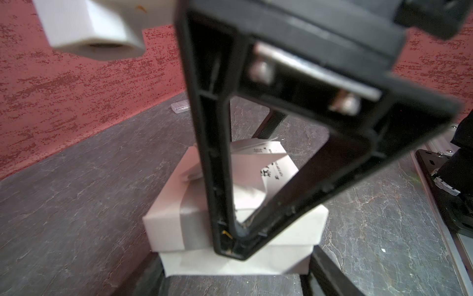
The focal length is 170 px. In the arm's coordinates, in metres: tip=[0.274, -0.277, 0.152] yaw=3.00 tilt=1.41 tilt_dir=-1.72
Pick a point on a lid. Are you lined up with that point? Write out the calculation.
Lid: at (173, 217)
Where the gripper would land, going straight down: below the image
Gap right in the image ≈ -0.025 m
Gap up in the image ≈ -0.008 m (as if seen from straight overhead; perspective puts the point's pixel above the landing spot)
Image right, in the arm's axes = (cos(yaw), sin(yaw)) = (cos(3.00), sin(3.00)) = (-0.990, 0.141)
Image up, in the arm's axes = (-sin(yaw), cos(yaw)) = (-0.141, -0.990)
Move = gap right × image right + gap up × image up = -0.025 × (-0.990, 0.141) + (-0.008) × (-0.141, -0.990) = (0.026, 0.004) m
Goal = tip + move = (0.274, -0.277) + (0.026, 0.004) = (0.300, -0.273) m
Length of the move = √(0.026² + 0.004²) = 0.026 m
Lined up (within 0.02 m)? 0.026 ≥ 0.02, so no
